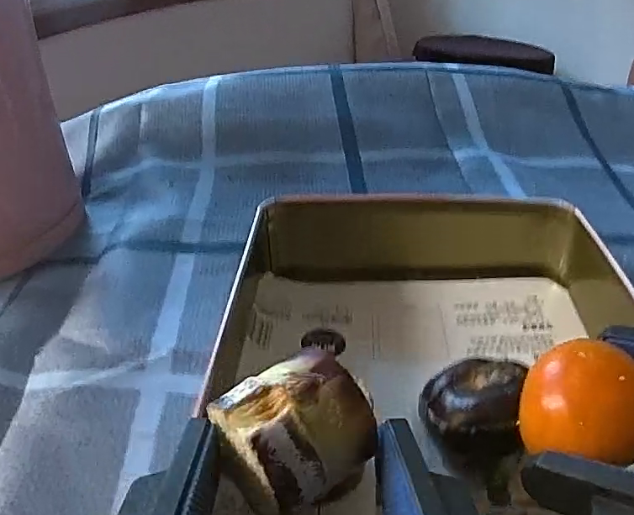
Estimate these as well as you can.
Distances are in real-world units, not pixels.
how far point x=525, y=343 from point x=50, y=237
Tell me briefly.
Around 27.8 centimetres, point to point.
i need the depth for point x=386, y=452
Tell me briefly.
Looks like 10.5 centimetres.
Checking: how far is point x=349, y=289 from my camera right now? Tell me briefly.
The camera is 24.7 centimetres from point x=349, y=289.
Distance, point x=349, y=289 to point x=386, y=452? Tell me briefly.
About 14.5 centimetres apart.
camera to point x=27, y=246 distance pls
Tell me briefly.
That's 28.4 centimetres.
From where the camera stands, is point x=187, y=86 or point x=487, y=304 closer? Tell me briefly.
The nearer one is point x=487, y=304.
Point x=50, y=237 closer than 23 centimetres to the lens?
No.
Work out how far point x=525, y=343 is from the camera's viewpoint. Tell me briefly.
Around 21.0 centimetres.
